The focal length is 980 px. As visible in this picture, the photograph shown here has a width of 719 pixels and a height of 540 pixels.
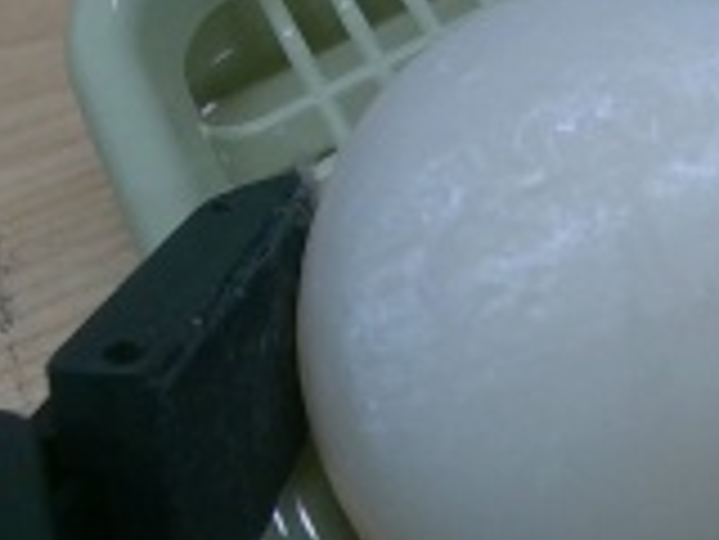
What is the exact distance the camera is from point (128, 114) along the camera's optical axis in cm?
11.9

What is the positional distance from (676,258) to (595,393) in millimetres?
11

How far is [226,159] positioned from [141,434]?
3.10 inches

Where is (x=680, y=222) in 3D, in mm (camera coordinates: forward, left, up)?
(68, -23, 3)

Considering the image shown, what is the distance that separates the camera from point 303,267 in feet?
0.28

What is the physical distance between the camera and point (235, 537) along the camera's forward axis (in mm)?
81

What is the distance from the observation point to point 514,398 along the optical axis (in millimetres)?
71

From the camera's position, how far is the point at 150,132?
11.8 centimetres

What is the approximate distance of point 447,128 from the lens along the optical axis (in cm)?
7.8

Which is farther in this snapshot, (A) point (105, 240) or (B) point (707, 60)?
(A) point (105, 240)

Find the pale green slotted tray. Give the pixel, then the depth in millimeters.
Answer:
[128, 15], 124 millimeters

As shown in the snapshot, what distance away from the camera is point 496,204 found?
7.4 cm

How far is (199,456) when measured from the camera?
7.4 centimetres

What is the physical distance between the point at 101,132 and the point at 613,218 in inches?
2.75

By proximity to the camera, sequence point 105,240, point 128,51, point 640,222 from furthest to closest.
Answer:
1. point 105,240
2. point 128,51
3. point 640,222

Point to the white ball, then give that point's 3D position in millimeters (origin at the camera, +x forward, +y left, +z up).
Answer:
[667,330], at (68, -22, -4)

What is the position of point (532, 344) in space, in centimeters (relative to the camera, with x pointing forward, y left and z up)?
(7.0, -1.3, -0.5)

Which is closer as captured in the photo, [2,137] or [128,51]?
[128,51]
